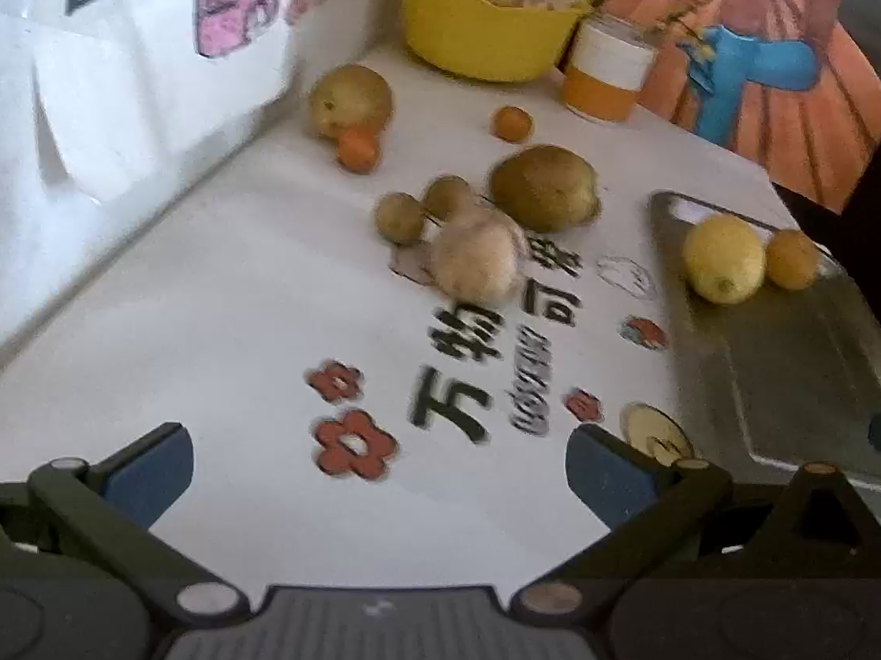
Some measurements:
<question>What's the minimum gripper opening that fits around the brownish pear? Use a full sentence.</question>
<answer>The brownish pear is roughly 0.067 m across.</answer>
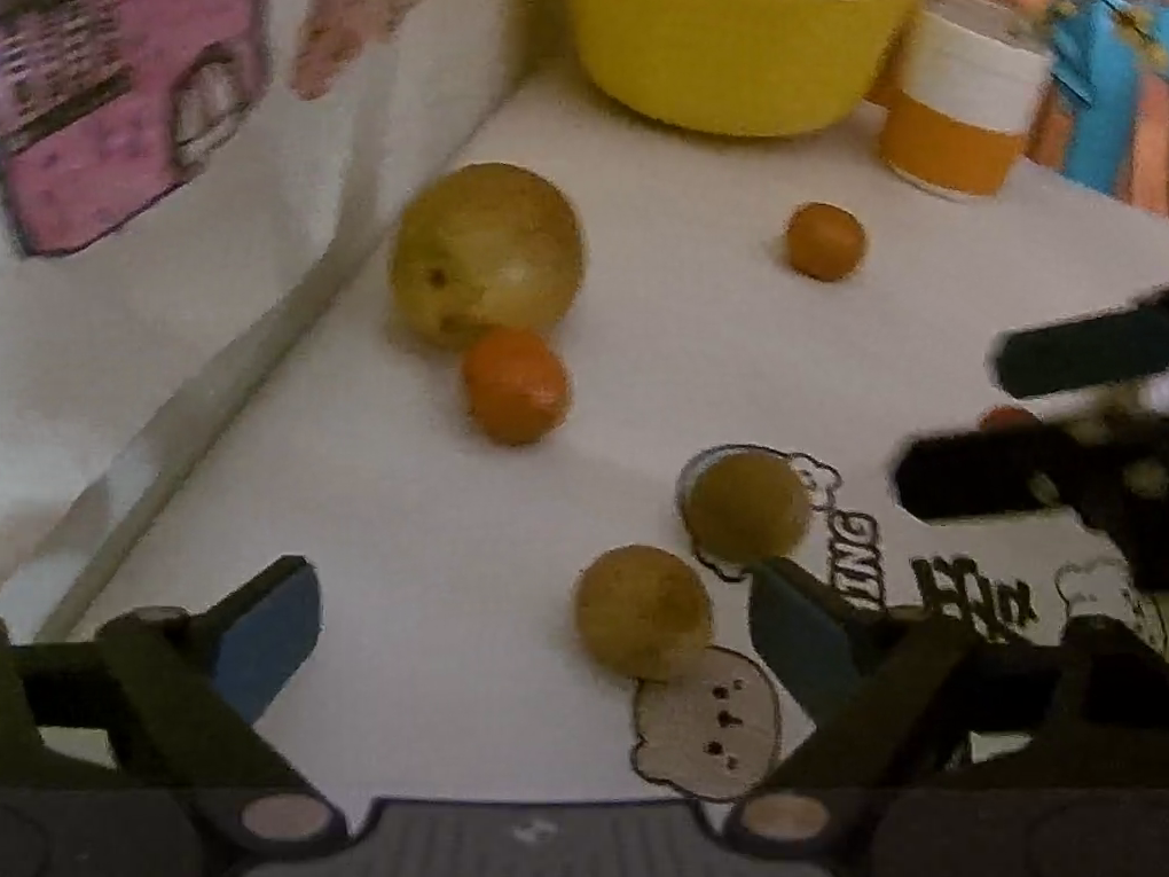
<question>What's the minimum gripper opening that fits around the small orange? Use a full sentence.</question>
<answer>The small orange is roughly 0.028 m across.</answer>
